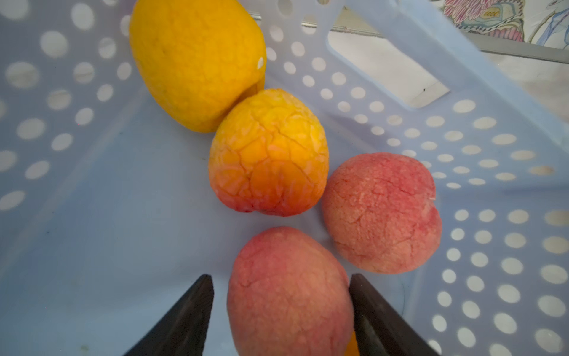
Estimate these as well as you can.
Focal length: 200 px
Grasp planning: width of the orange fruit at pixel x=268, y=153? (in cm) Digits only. 5.4
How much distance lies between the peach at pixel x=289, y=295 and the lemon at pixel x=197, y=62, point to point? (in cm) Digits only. 9.2
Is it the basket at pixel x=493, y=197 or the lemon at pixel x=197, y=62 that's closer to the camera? lemon
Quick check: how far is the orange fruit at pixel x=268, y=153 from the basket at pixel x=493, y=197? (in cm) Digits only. 16.0
